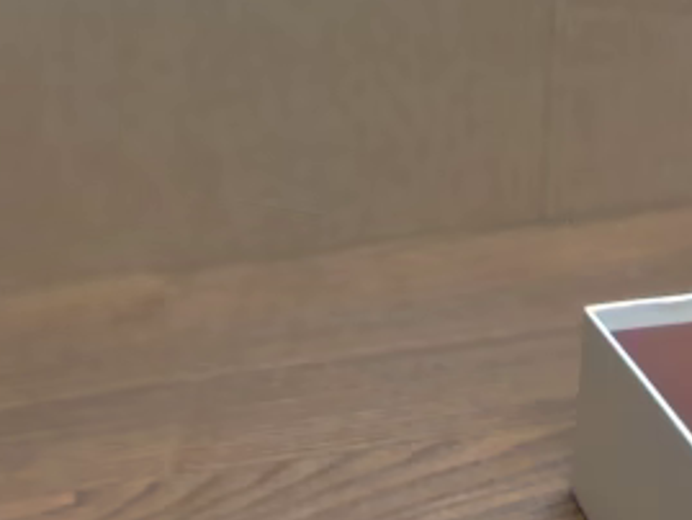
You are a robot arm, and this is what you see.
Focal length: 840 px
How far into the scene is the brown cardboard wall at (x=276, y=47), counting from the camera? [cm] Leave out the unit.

56.5

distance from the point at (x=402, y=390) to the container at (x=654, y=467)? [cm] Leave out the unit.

18.8

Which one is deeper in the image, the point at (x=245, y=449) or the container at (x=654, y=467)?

point at (x=245, y=449)

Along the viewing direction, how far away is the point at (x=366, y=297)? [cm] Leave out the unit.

55.0

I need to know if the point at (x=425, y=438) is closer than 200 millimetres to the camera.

no

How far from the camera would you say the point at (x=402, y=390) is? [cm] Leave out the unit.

44.6

